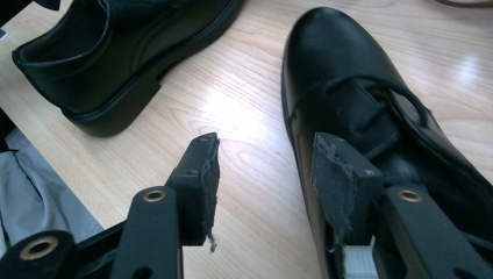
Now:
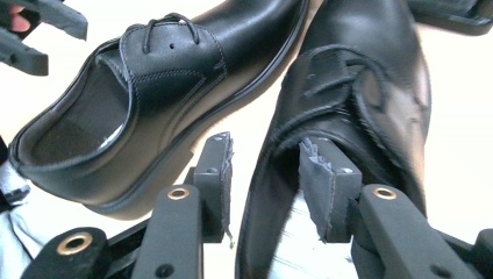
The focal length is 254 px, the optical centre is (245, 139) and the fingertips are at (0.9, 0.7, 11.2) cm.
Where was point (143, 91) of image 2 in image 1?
[117, 11]
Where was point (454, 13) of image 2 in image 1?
out of view
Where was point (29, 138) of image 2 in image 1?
[28, 52]
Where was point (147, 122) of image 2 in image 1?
[120, 38]
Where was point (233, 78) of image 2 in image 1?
[189, 19]
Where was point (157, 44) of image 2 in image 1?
out of view
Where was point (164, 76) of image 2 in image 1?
[133, 4]
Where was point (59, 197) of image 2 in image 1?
[47, 98]
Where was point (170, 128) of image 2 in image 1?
[138, 50]
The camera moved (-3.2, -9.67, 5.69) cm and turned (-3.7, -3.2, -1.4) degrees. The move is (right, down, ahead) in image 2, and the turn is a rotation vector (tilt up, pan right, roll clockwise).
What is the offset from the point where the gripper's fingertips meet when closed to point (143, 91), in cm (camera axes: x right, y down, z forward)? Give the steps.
In image 1: (117, 11)
Lens distortion: small
Without the rotation = (117, 11) rotated by (3.7, 3.2, 1.4) degrees = (134, -10)
Parallax in y = -10 - 91 = -101 px
Pixels from centre = -10 - 139 = -149 px
Depth = (focal length × move down - pixels from centre × move ahead) / parallax = (254 × (-9.67) - (-149) × 5.69) / (-101) = (-2456.18 - (-847.81)) / (-101) = -1608.37 / (-101) = 15.9 cm
Right of the camera = (x - centre x) × depth / focal length = (143 - 245) × 15.9 / 254 = -6.4 cm
Down from the camera = (y - centre y) × depth / focal length = (91 - 139) × 15.9 / 254 = -3.0 cm
From the fingertips = (right, down, depth) - fingertips = (-6.4, -3.0, 15.9) - (0.9, 0.7, 11.2) = (-7.3, -3.7, 4.7) cm
Would closing now pinch that exact spot? no
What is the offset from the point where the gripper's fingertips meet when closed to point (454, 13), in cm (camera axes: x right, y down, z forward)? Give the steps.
In image 1: out of view, so can't triangulate
Depth by eye ≈ 20.5 cm
Right of the camera ≈ 17.0 cm
Down from the camera ≈ -10.3 cm
From the fingertips = (right, down, depth) - fingertips = (17.0, -10.3, 20.5) - (0.9, 0.7, 11.2) = (16.1, -11.0, 9.3) cm
Would closing now pinch that exact spot? no
